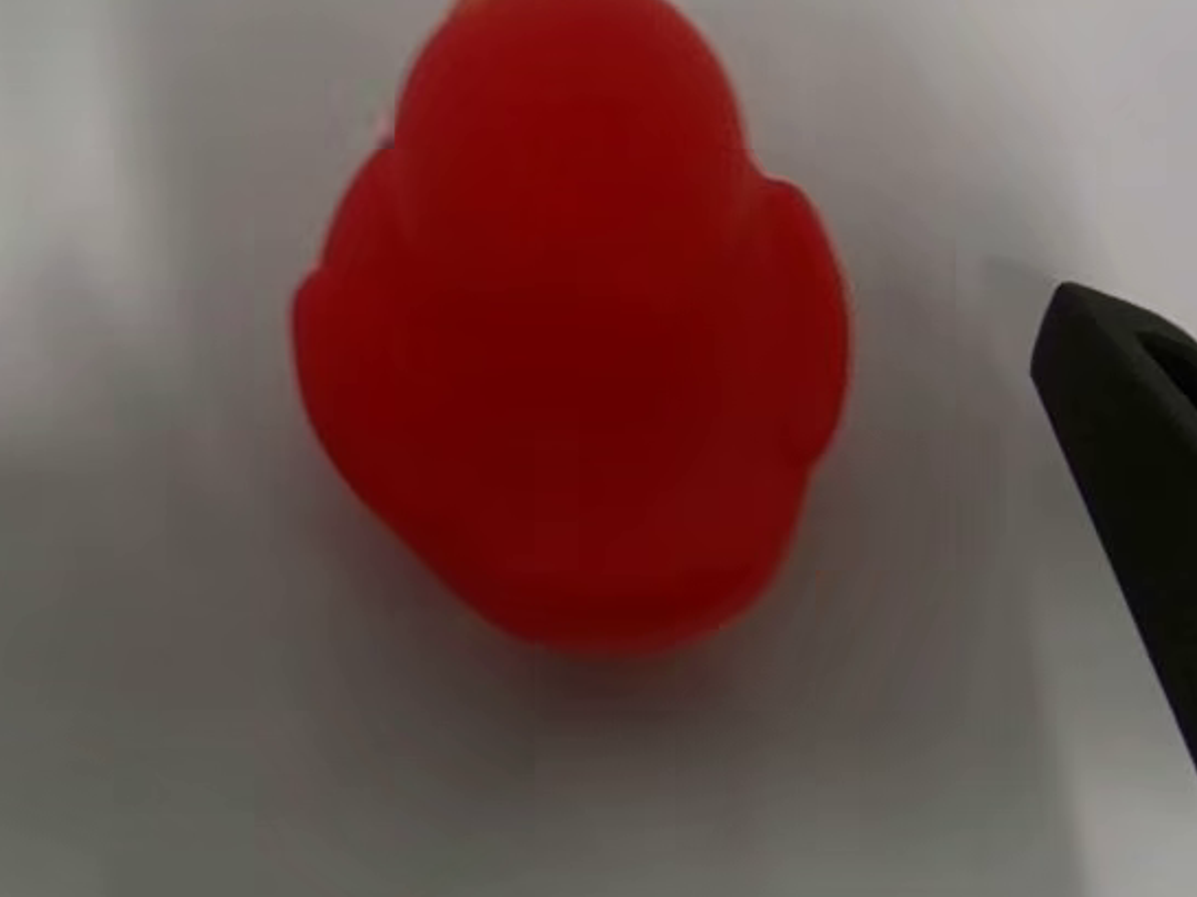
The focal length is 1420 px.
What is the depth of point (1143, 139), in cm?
14.1
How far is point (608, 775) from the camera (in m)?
0.126
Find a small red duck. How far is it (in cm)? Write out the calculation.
Location: (575, 325)
Edges: (451, 586), (723, 75)
Apparent size = sqrt((723 - 451)^2 + (586 - 75)^2) = 579 px
Real size: about 4.4 cm
Depth = focal length * real size / apparent size = 1420 * 4.4 / 579 = 10.8 cm
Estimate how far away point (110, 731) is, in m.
0.127
